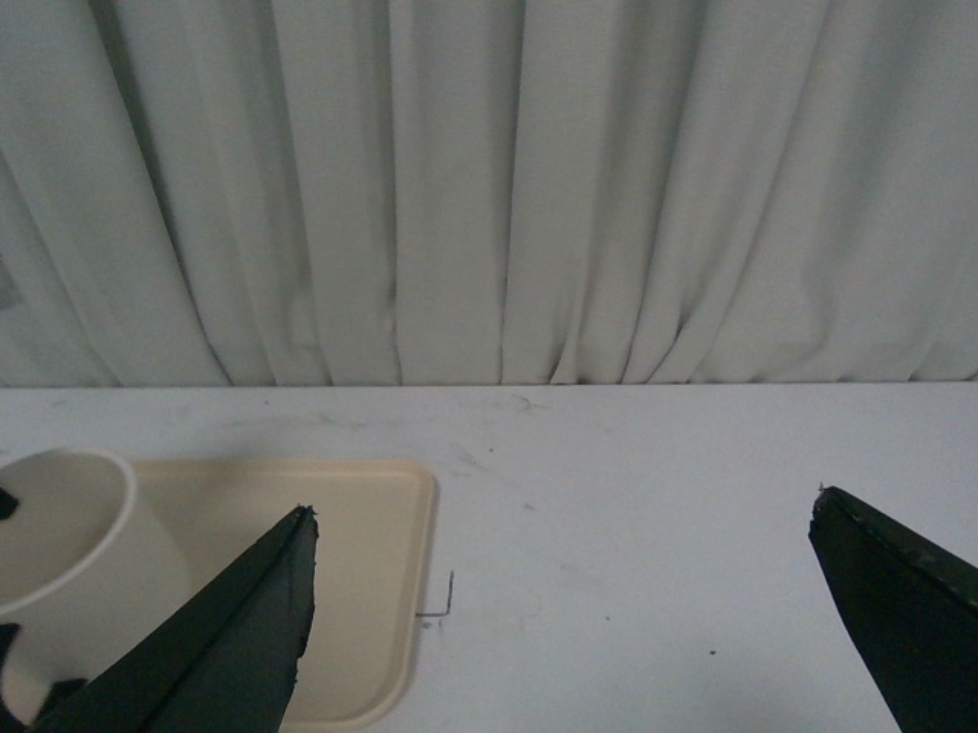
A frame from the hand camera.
How far forward, along the gripper's axis, is the plate at pixel (369, 550) from the tips of the jaws?
a. 0.47 m
b. 0.24 m
c. 0.93 m
Answer: b
Should the end effector go left or right so it's aligned with the plate at pixel (369, 550)?
a. left
b. right
Answer: a
